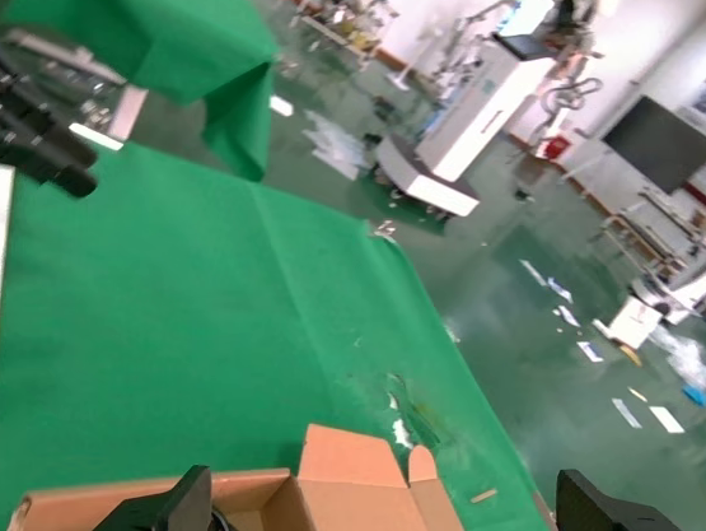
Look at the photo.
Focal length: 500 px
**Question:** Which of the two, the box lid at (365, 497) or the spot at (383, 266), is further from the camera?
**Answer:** The spot at (383, 266) is farther.

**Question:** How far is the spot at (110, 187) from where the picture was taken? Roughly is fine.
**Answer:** I'd say 57 cm.

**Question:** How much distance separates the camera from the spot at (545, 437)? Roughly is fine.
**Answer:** The spot at (545, 437) sits about 220 cm away.

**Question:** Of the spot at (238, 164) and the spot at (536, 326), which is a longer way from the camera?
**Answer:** The spot at (536, 326) is more distant.

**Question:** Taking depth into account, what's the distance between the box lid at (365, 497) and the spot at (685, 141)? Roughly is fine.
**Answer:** Estimated: 666 cm.

